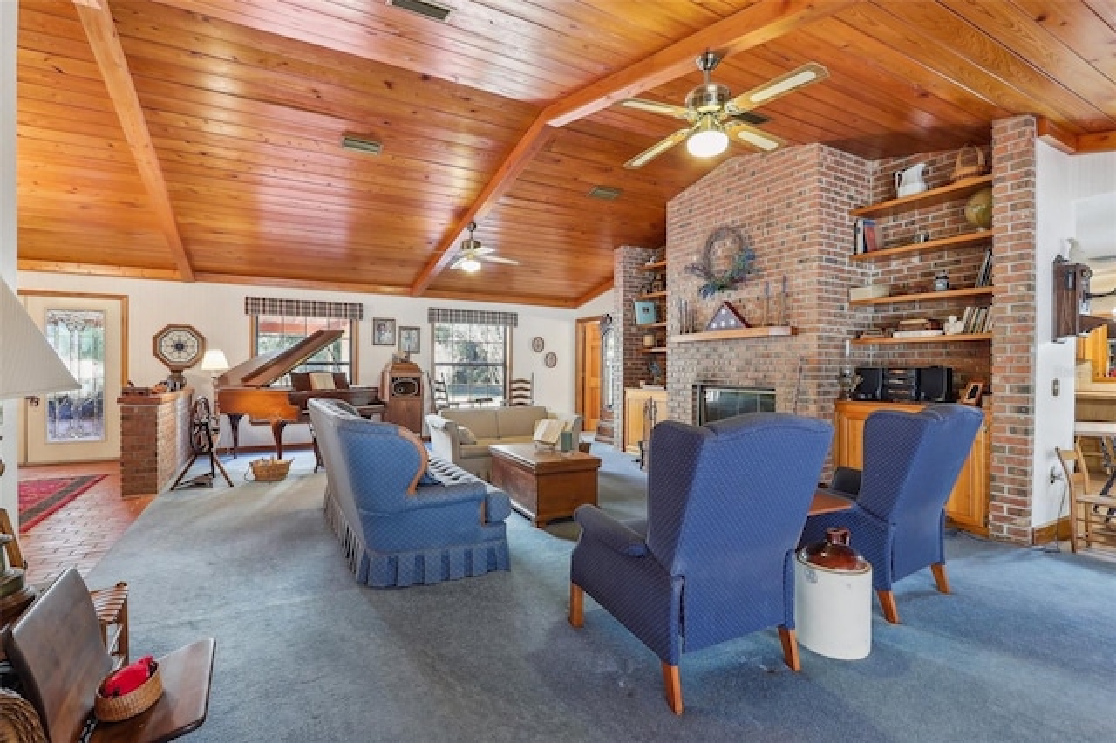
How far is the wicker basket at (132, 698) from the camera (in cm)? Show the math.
Endpoints: (94, 707), (162, 678)
Physical size ~ 18.3 cm
Size in the image = sqrt((162 - 94)**2 + (707 - 678)**2) = 74 px
Focal length ~ 530 px
Distance from the camera = focal length * physical size / size in the image = 530 * 18.3 / 74 = 131.1 cm
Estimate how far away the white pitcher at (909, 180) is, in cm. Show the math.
Endpoints: (925, 163), (897, 197)
Physical size ~ 36.1 cm
Size in the image = sqrt((925 - 897)**2 + (197 - 163)**2) = 44 px
Distance from the camera = focal length * physical size / size in the image = 530 * 36.1 / 44 = 434.8 cm
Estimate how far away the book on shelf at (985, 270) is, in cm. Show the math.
Endpoints: (991, 248), (982, 286)
Physical size ~ 29.4 cm
Size in the image = sqrt((991 - 982)**2 + (286 - 248)**2) = 39 px
Distance from the camera = focal length * physical size / size in the image = 530 * 29.4 / 39 = 399.5 cm
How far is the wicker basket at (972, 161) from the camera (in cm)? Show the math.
Endpoints: (953, 166), (988, 166)
Physical size ~ 26.9 cm
Size in the image = 988 - 953 = 35 px
Distance from the camera = focal length * physical size / size in the image = 530 * 26.9 / 35 = 407.3 cm
